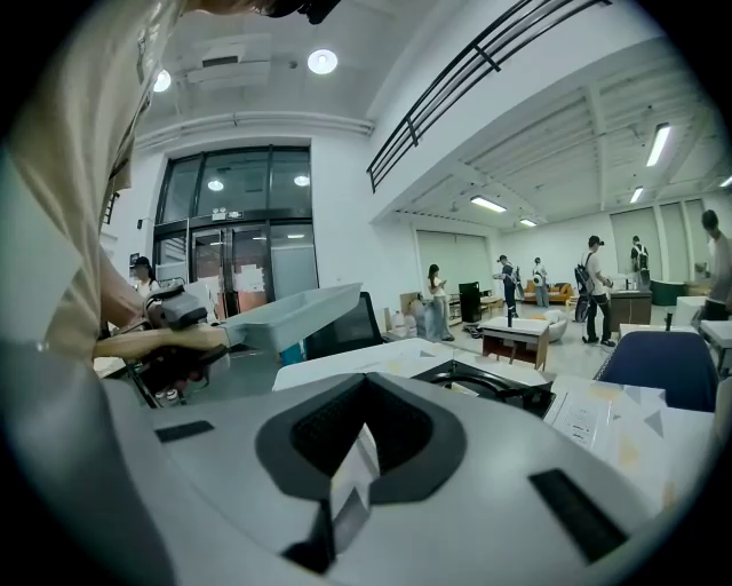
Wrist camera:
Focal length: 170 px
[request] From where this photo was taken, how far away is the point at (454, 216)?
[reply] Approximately 4.297 meters.
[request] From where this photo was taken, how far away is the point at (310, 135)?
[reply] Approximately 3.083 meters.
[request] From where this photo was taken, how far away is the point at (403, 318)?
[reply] Approximately 3.506 meters.
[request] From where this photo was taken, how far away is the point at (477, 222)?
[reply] Approximately 4.792 meters.
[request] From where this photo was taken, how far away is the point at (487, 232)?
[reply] Approximately 5.123 meters.
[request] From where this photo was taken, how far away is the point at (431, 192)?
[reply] Approximately 2.911 meters.
